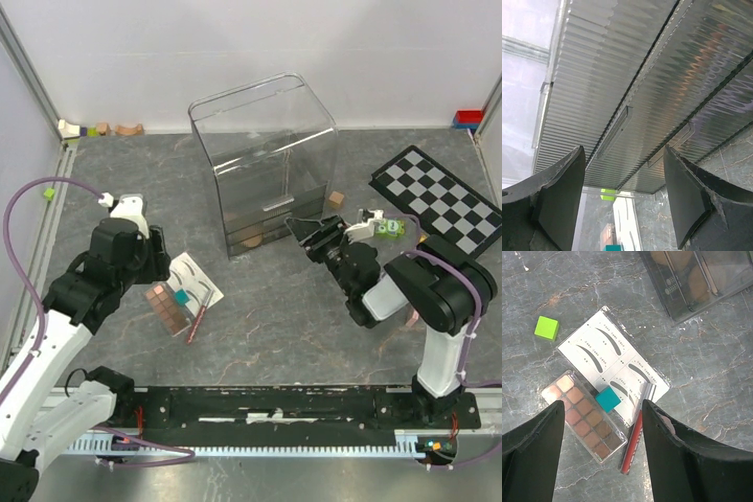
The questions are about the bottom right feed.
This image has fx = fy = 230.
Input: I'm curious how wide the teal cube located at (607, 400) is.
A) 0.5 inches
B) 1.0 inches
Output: B)
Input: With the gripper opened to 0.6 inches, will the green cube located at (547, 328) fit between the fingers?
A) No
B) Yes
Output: A)
